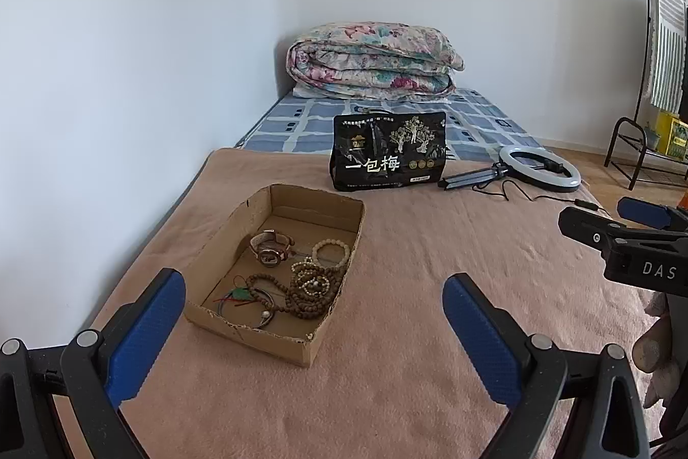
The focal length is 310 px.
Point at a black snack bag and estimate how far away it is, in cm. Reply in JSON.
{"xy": [388, 158], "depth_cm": 59.8}
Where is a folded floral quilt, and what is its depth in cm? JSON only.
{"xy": [373, 59], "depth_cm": 119.2}
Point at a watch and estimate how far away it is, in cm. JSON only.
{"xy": [270, 247], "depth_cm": 45.9}
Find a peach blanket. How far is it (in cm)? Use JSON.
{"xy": [411, 372], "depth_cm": 28.1}
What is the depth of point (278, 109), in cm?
116.9
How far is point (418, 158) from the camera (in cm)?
60.3
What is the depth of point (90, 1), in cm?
28.8
